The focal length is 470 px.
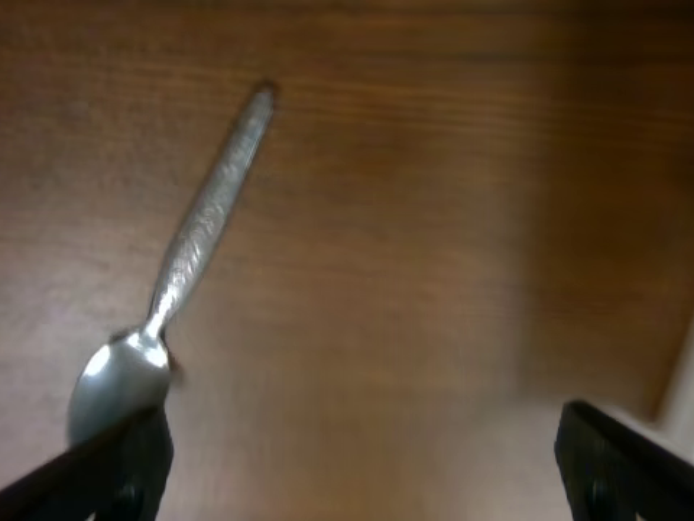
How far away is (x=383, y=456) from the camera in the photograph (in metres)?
0.175

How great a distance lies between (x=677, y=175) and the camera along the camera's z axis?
0.407 ft

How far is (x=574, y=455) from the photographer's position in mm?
87

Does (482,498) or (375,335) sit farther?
(482,498)

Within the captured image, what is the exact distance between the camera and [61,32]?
0.398ft

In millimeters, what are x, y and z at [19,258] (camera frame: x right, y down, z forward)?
(-102, -1, 150)

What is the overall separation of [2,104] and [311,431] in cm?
13.9

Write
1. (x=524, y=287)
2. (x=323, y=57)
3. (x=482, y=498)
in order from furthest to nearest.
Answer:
1. (x=482, y=498)
2. (x=524, y=287)
3. (x=323, y=57)

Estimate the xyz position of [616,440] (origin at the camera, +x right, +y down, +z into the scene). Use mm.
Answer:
(43, 29, 73)

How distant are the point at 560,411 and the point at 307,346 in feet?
0.300

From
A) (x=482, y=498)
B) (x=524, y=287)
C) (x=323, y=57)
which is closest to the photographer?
(x=323, y=57)

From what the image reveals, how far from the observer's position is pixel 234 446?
0.178m

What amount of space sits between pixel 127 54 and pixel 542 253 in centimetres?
12.6

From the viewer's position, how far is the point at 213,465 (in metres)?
0.184

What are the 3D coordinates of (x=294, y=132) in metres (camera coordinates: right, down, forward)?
(-0.014, -0.034, 0.127)

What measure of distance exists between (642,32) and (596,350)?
0.094m

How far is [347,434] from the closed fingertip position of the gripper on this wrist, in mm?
83

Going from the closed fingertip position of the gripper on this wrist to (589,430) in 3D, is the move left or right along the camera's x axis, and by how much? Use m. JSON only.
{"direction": "right", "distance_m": 0.040}

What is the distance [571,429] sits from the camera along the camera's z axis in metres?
0.088

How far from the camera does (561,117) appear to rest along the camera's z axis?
0.120 metres

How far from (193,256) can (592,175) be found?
118 millimetres

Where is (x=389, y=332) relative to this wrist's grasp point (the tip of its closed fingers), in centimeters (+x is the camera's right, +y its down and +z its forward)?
(1.1, -1.1, 5.7)

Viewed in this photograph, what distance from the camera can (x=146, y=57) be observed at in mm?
122

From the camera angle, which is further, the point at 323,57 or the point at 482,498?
the point at 482,498

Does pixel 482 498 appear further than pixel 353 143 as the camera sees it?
Yes

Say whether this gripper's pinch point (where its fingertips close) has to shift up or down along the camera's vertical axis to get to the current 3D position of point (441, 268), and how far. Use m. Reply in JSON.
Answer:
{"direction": "up", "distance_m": 0.032}

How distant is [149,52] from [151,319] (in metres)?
0.081
